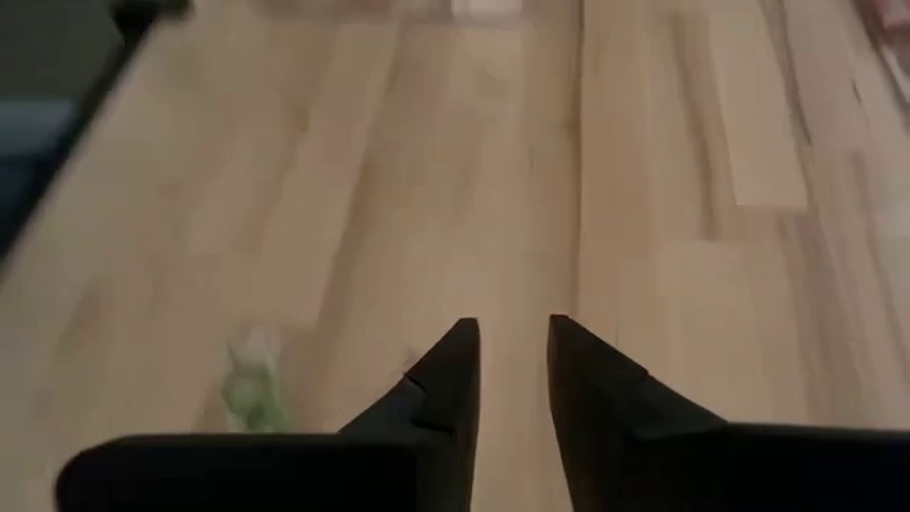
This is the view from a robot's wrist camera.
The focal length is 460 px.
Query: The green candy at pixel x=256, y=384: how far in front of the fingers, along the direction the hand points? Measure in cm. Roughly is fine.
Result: Close to 10 cm.
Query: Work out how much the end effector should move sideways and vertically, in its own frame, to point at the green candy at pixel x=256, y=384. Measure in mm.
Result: Shift 115 mm left and 88 mm down.
